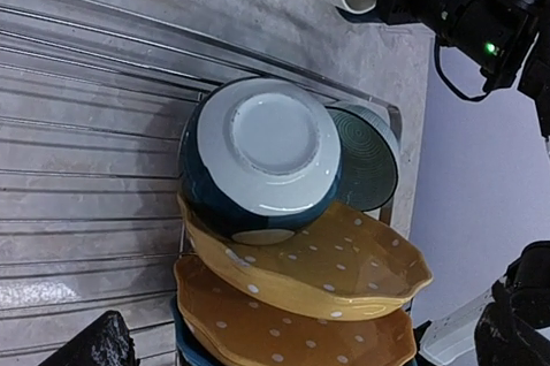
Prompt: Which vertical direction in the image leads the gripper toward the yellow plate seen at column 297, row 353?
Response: Down.

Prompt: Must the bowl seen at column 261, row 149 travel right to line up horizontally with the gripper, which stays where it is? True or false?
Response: True.

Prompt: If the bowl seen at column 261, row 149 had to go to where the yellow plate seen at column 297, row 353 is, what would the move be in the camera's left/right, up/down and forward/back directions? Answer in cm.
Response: Right 2.1 cm, down 12.3 cm and back 1.6 cm.

